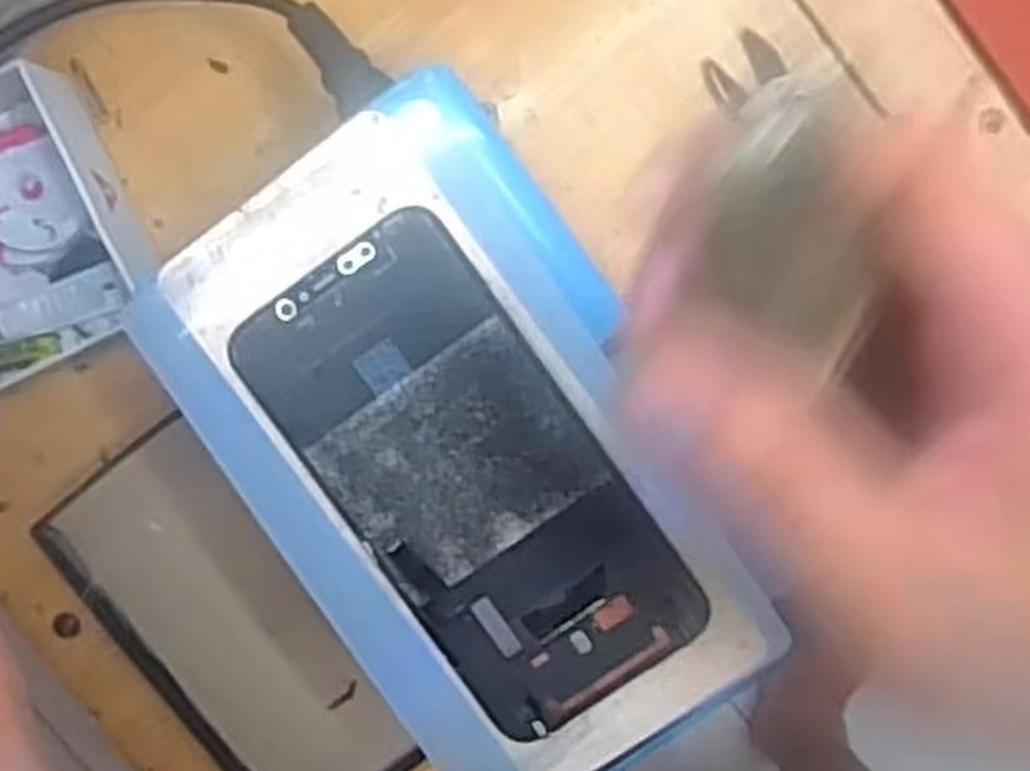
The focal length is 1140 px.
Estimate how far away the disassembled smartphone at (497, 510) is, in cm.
31.9
